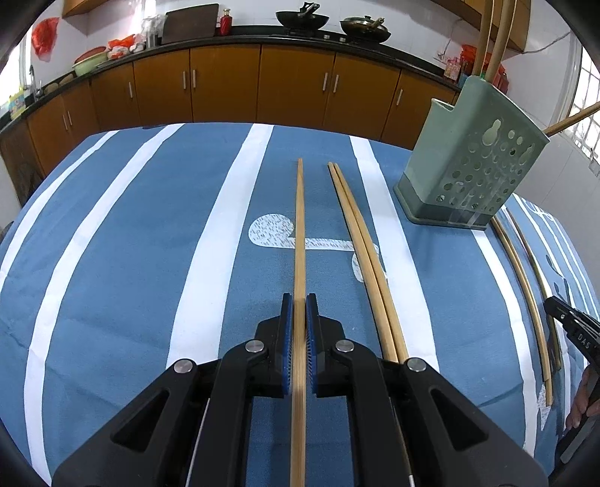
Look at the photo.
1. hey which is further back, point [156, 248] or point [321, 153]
Point [321, 153]
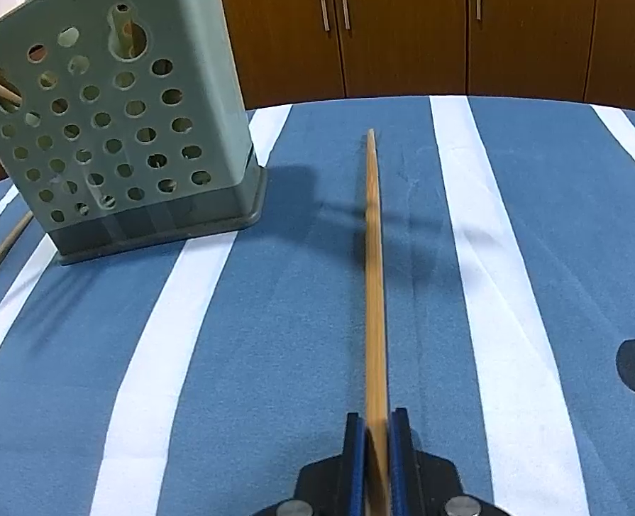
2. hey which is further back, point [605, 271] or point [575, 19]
Point [575, 19]
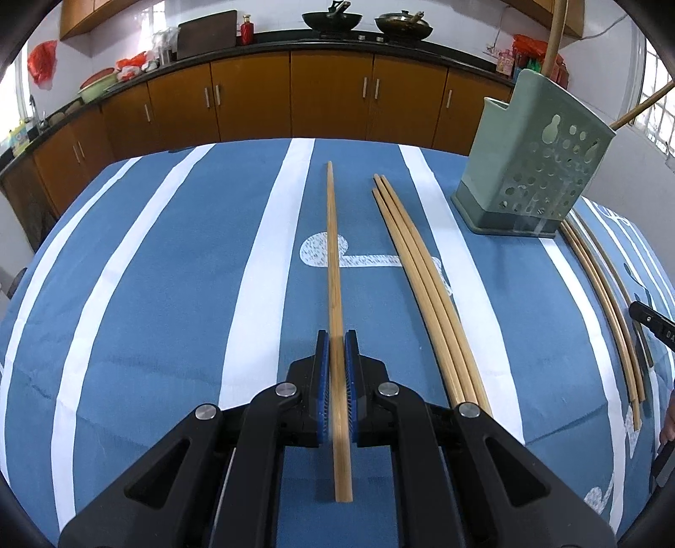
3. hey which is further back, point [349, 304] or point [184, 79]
Point [184, 79]
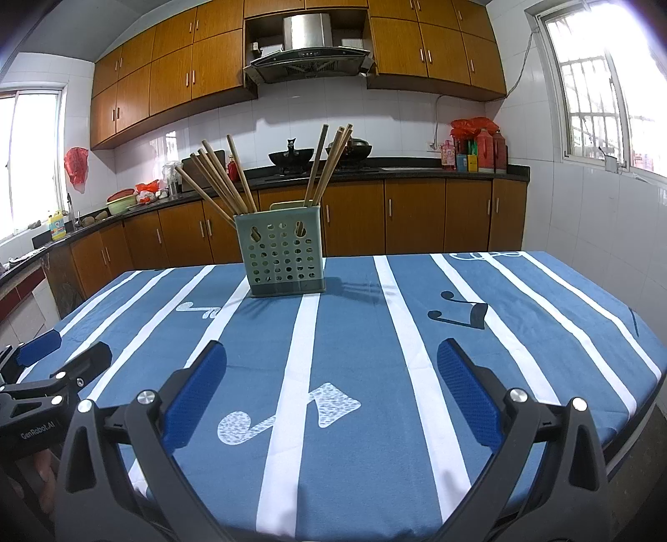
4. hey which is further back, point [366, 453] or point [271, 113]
Point [271, 113]
